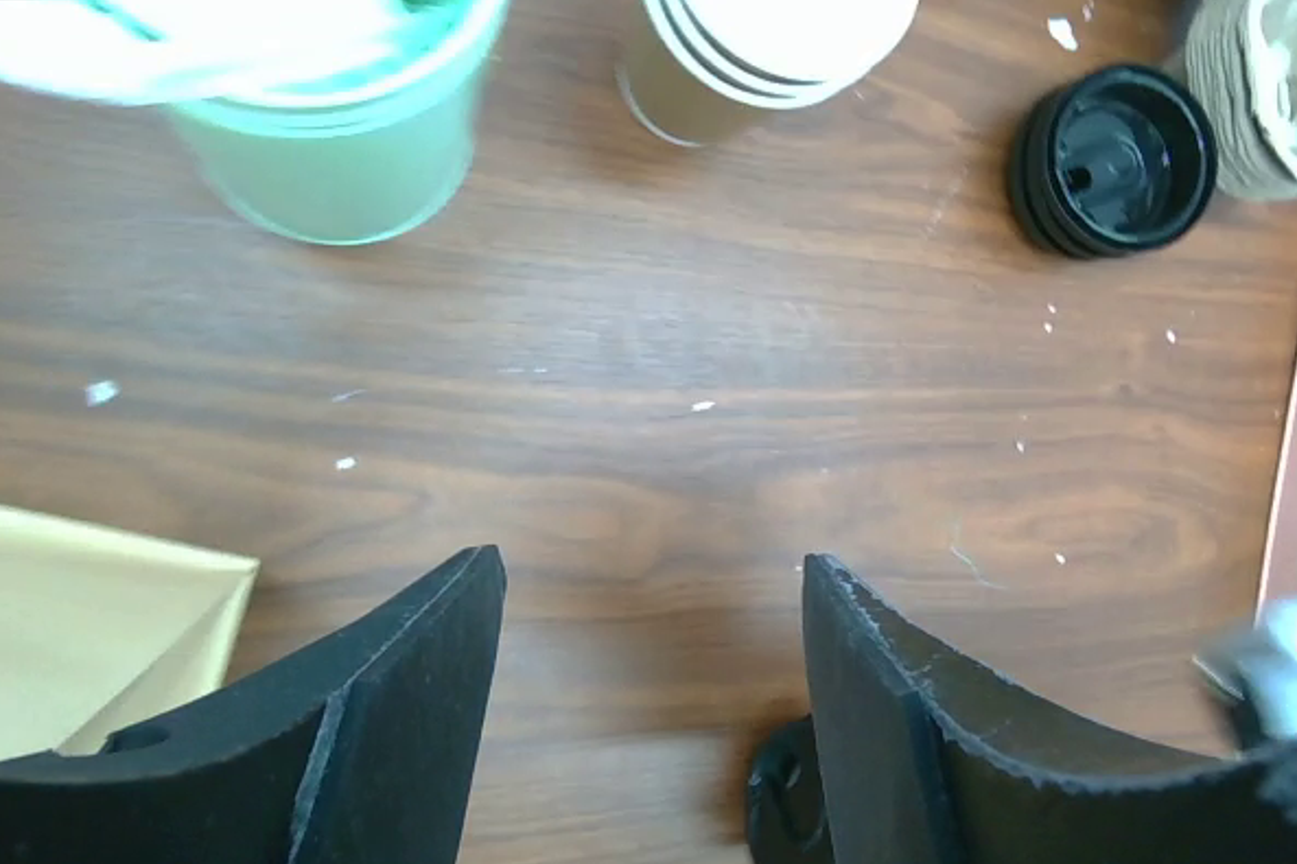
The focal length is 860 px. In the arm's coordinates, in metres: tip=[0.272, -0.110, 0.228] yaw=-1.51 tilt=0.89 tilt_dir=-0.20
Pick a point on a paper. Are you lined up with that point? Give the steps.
Paper: pixel (110, 626)
Where the gripper would land if it went straight down: (512, 493)
Error right in the image ≈ -0.112 m
Error up in the image ≈ -0.024 m
Image right, in the arm's axes = (cos(yaw), sin(yaw)) = (cos(-1.51), sin(-1.51)) = (0.061, -0.998)
Image up, in the arm's axes = (-sin(yaw), cos(yaw)) = (0.998, 0.061)
Move = error right · image right + error up · image up = -0.112 · (0.061, -0.998) + (-0.024) · (0.998, 0.061) = (-0.031, 0.110) m
Target = tip + move = (0.272, -0.110) + (-0.031, 0.110) = (0.241, 0.000) m
Length of the move = √((-0.031)² + 0.110²) = 0.114 m
Lined up (within 0.02 m)? 0.114 ≥ 0.02, so no
